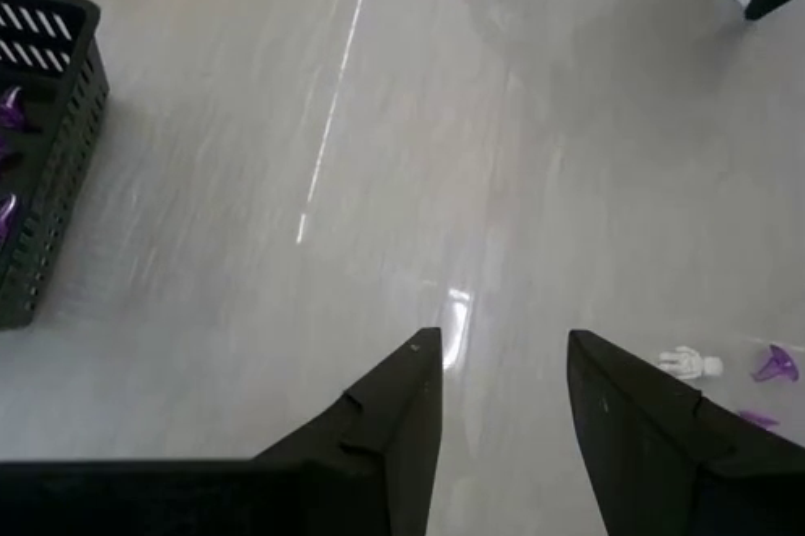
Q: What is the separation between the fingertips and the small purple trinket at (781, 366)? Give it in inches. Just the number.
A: 10.8
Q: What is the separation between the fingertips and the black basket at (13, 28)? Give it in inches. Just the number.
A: 11.2
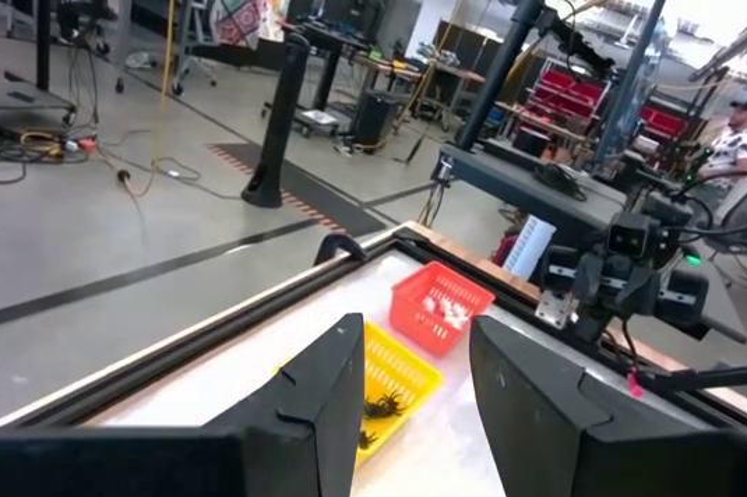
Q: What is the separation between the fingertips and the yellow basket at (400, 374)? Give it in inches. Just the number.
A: 15.8
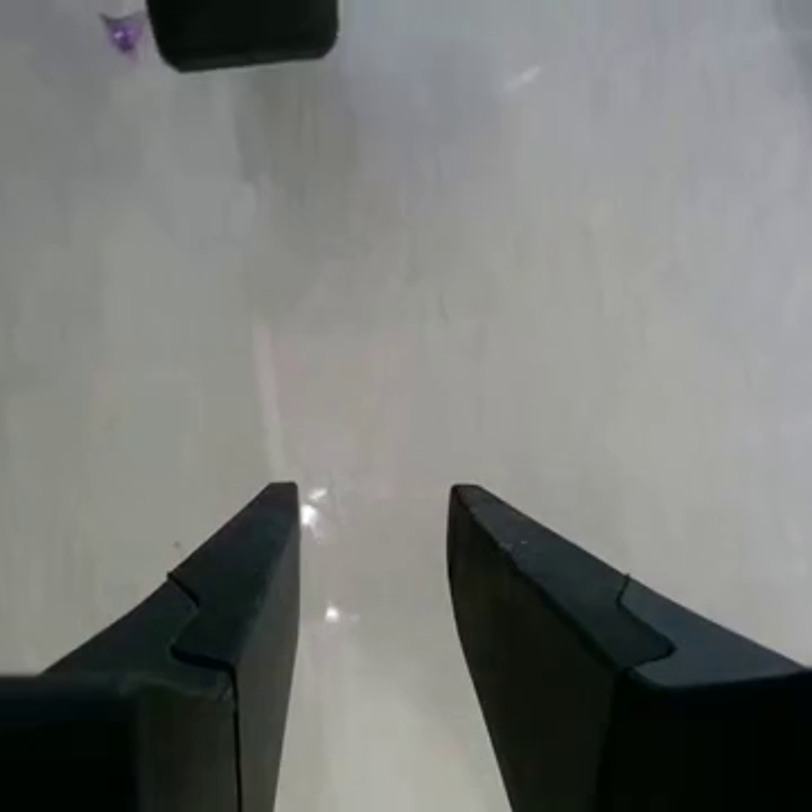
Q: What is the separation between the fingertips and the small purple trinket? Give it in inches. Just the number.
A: 13.1
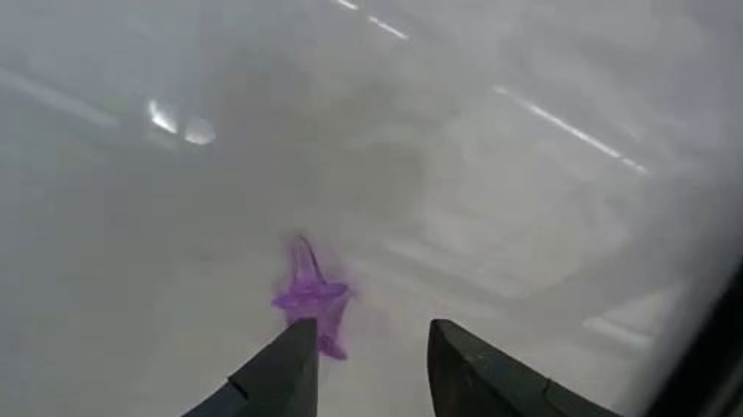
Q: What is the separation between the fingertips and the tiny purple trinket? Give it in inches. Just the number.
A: 2.0
